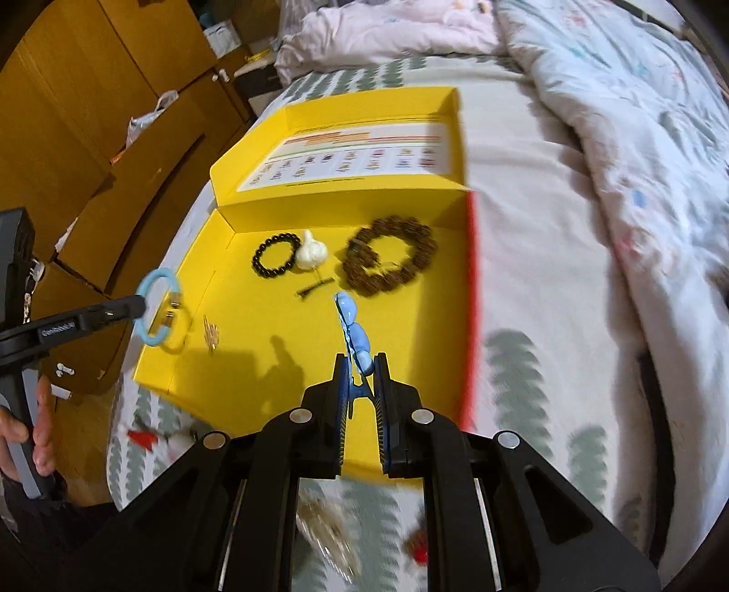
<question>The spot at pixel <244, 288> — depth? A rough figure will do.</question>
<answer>322 millimeters.</answer>
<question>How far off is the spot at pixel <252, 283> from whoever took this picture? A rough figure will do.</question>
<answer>322 millimeters.</answer>
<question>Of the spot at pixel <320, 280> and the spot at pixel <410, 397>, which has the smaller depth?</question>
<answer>The spot at pixel <410, 397>.</answer>
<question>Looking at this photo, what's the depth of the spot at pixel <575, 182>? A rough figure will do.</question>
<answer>274 millimeters.</answer>
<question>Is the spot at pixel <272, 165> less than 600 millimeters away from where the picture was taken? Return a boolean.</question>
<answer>True</answer>
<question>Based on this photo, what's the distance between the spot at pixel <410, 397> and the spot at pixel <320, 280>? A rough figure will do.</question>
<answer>220 millimeters.</answer>
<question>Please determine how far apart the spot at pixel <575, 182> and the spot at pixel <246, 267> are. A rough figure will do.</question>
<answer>453 millimeters.</answer>
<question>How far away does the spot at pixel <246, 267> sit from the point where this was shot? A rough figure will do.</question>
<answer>341 millimeters.</answer>
